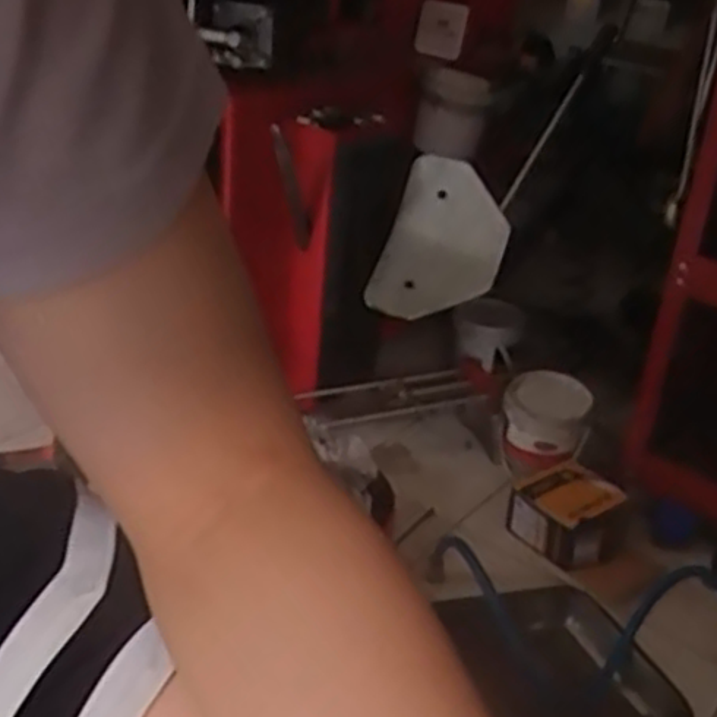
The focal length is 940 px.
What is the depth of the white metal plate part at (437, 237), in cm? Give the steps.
Opposite edges: (468, 163), (407, 320)
True size ≈ 23.0 cm
Size in pixels = √((468 − 407)² + (320 − 163)²) = 168 px
Depth = focal length × true size / size in pixels = 940 × 23.0 / 168 = 128.7 cm
